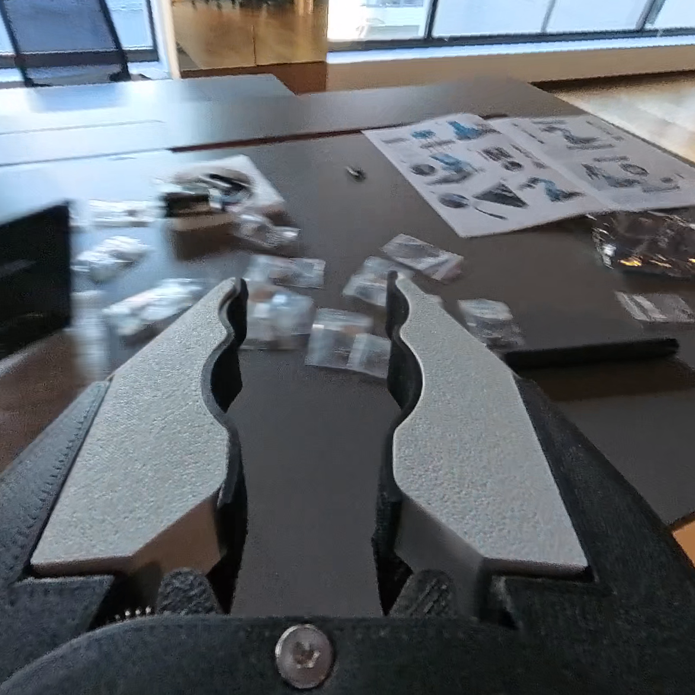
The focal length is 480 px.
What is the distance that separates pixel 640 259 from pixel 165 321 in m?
0.451

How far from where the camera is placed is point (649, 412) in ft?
1.197

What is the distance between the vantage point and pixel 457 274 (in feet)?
1.505

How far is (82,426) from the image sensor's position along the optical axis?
8.2cm

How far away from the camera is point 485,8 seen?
3878 mm

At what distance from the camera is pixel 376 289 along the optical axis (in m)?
0.429

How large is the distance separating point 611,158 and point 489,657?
77.8cm

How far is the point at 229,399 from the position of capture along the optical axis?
0.107 meters

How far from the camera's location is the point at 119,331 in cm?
36.0

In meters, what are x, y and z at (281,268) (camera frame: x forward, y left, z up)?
(0.436, 0.064, 0.076)

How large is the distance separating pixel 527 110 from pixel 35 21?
2161mm

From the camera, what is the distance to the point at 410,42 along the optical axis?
3813mm

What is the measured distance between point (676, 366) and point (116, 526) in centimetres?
44.4

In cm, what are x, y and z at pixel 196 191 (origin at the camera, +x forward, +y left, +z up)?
(46.6, 15.6, 16.1)
